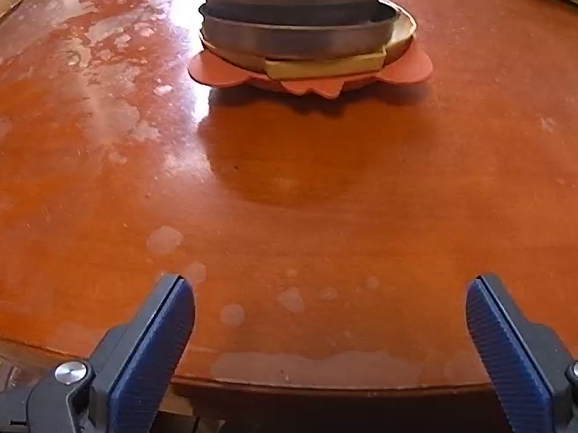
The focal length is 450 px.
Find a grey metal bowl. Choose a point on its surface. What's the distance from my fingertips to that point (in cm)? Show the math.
Where the fingertips would meet: at (333, 277), depth ≈ 13.1 cm
Grey metal bowl: at (275, 42), depth ≈ 24.7 cm
Ahead = object depth − fingertip depth = 24.7 − 13.1 = 11.6 cm
Right of the fingertips ≈ -3.4 cm
Down from the fingertips ≈ -10.3 cm
Straight-line distance = √(ahead² + right² + down²) = √(11.6² + (-3.4)² + (-10.3)²) = 15.9 cm
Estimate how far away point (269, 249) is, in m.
0.21
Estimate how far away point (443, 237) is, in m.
0.22
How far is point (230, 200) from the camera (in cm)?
22.8
